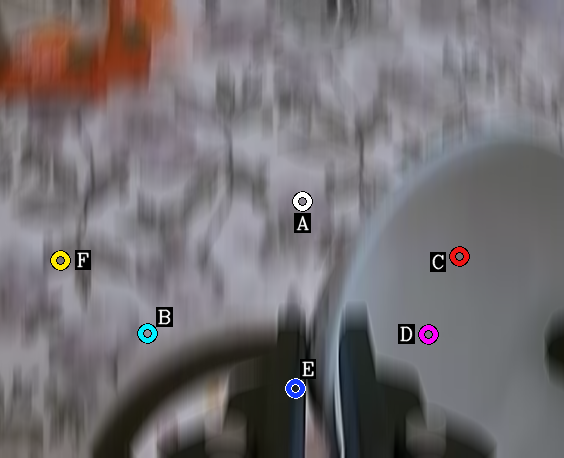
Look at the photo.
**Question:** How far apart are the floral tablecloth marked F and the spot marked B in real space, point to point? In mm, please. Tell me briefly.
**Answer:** It's about 82 millimetres.

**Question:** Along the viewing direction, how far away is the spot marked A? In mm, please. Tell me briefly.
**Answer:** Depth: 385 millimetres.

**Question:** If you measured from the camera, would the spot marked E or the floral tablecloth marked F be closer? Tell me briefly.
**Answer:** The spot marked E is closest.

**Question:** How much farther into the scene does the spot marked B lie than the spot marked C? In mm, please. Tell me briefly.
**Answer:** Something like 191 millimetres.

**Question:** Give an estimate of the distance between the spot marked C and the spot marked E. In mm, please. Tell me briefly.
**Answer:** approx 71 millimetres

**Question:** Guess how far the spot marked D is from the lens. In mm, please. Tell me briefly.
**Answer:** Maybe 144 millimetres.

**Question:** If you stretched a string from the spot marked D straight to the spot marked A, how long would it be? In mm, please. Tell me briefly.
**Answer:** Just about 248 millimetres.

